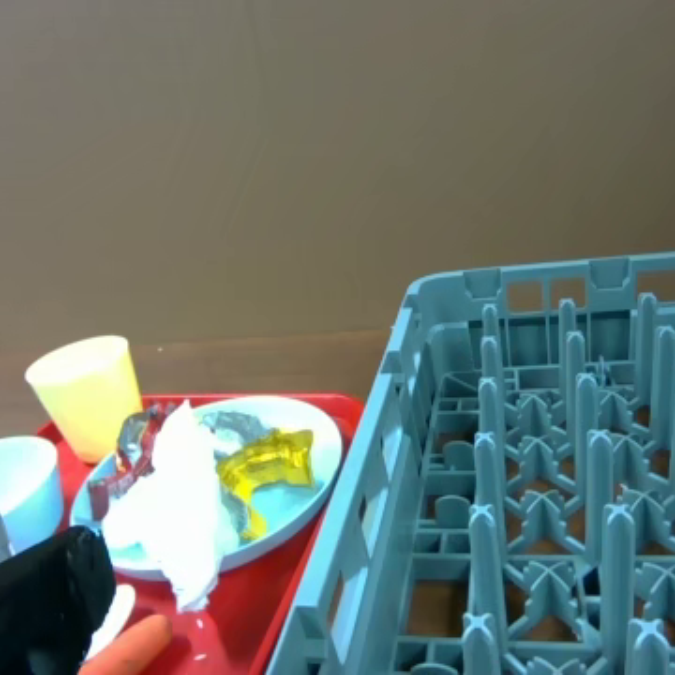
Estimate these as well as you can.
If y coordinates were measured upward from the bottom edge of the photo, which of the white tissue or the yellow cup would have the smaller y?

the white tissue

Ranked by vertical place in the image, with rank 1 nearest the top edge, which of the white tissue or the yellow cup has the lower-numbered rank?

the yellow cup

